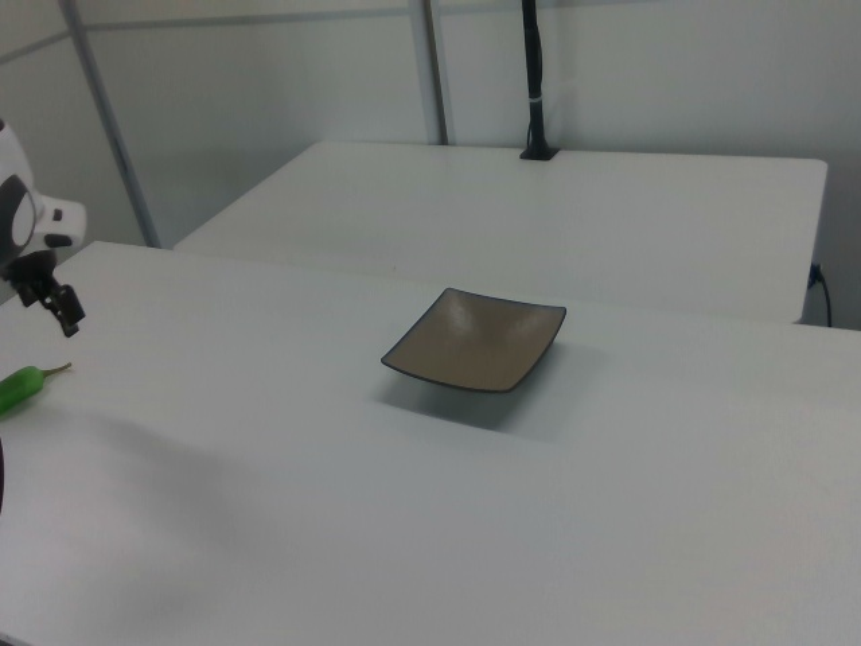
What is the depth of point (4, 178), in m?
0.951
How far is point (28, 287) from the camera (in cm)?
112.7
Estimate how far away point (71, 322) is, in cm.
114.5
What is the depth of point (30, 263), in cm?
107.9
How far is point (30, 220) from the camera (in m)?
0.979
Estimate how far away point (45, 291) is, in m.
1.123
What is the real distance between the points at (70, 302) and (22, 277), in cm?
6.9
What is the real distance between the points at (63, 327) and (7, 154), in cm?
29.9
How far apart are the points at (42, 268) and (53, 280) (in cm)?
3.1
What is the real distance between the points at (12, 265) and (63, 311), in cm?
9.0
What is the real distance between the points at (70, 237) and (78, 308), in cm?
12.6
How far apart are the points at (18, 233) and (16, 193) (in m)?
0.048
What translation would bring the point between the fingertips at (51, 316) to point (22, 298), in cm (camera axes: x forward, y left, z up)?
-0.8, 4.0, 2.8
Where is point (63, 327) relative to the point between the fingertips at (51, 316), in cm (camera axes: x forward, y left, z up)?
-4.0, -3.6, -1.6
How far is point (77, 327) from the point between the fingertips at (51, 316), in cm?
5.8
